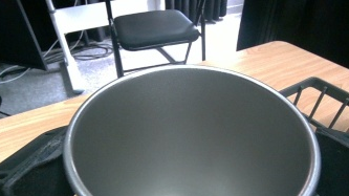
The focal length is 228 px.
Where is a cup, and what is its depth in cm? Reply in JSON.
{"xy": [189, 157], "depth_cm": 13.1}
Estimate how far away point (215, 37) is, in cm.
197.0
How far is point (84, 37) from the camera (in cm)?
184.2
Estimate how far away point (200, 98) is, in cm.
11.7
